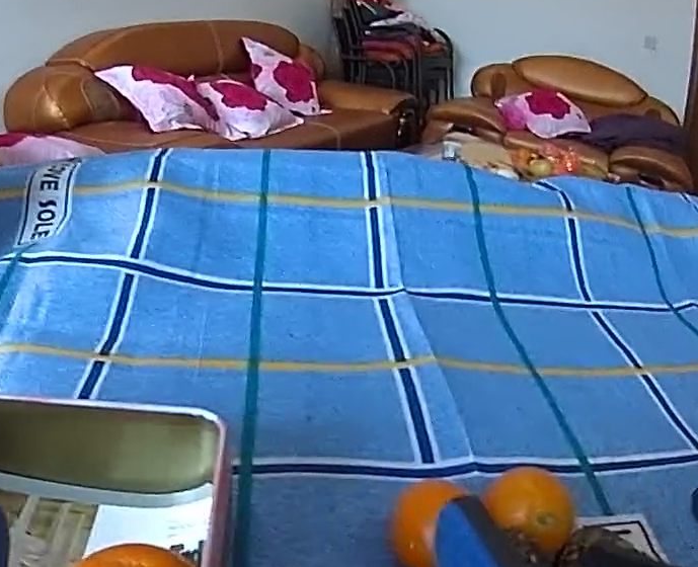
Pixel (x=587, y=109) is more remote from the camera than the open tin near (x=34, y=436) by 10.8 ft.
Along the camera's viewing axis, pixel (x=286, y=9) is 12.3 ft out.
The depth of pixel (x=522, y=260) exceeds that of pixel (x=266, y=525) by 0.7 ft.
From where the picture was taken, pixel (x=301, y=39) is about 12.9 ft away.
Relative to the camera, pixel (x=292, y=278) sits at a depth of 1.3 ft.
